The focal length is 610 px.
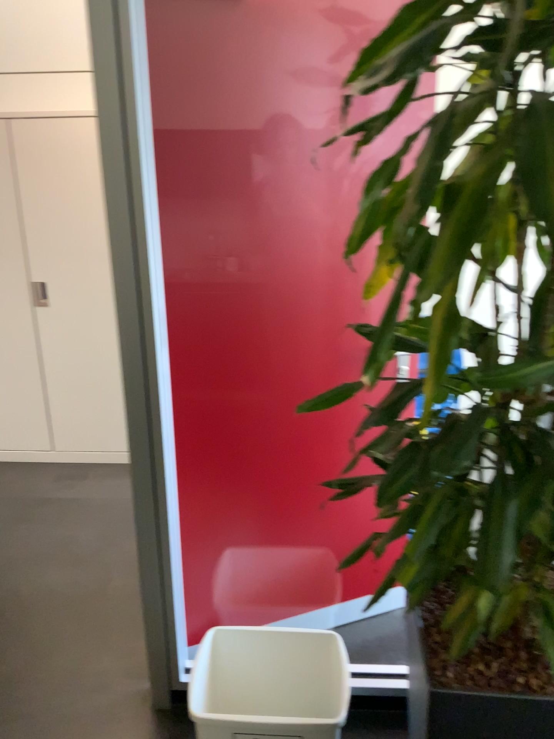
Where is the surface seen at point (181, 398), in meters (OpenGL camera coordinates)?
(-0.28, -0.11, -1.82)

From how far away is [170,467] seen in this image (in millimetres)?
1844

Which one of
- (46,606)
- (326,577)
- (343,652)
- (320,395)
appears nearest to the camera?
(320,395)

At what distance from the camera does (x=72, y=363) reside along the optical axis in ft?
11.1

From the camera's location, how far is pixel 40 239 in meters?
3.18

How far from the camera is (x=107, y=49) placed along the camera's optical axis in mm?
1376

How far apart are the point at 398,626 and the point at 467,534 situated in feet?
4.66

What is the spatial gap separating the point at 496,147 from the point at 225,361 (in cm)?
120

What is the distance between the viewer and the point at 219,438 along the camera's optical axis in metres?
1.90

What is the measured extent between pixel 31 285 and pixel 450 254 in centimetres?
299

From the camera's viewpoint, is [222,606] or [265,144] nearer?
[265,144]

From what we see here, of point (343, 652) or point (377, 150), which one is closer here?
point (377, 150)

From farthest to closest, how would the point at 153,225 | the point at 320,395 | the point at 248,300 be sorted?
the point at 248,300, the point at 153,225, the point at 320,395

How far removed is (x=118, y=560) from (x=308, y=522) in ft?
3.26

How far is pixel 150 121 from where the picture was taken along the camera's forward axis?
1.55 meters

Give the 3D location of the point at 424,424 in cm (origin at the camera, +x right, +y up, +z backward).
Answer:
(26, -11, -109)

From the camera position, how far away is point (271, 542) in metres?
2.08

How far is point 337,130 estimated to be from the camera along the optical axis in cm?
177

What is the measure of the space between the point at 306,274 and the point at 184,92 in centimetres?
61

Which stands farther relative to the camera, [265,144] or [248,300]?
[248,300]

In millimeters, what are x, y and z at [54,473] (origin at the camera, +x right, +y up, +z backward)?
(-1238, -628, -3432)

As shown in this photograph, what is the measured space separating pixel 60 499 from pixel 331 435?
1.76 m

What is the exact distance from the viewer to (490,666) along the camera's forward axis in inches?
43.3
